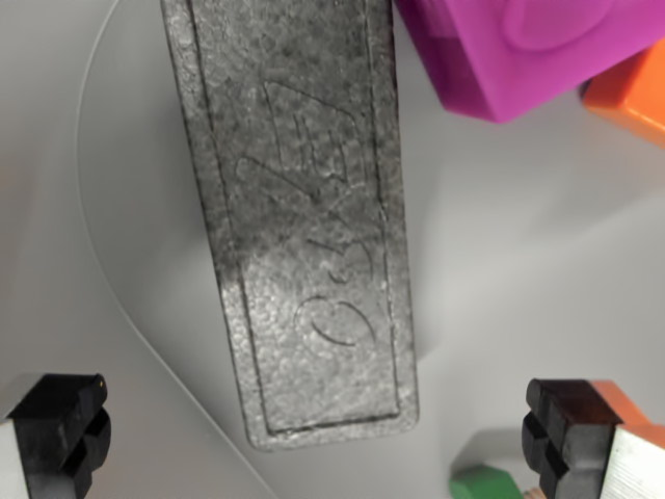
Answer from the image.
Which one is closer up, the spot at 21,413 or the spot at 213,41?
The closer one is the spot at 21,413.
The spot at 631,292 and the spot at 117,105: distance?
Estimated: 16 cm.
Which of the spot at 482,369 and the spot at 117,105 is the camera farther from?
It would be the spot at 482,369.
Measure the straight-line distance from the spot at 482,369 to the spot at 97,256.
Straight line: 13 cm.
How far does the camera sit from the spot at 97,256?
15 cm, roughly.
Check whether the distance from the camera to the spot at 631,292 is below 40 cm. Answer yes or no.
yes
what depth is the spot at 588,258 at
17 cm.
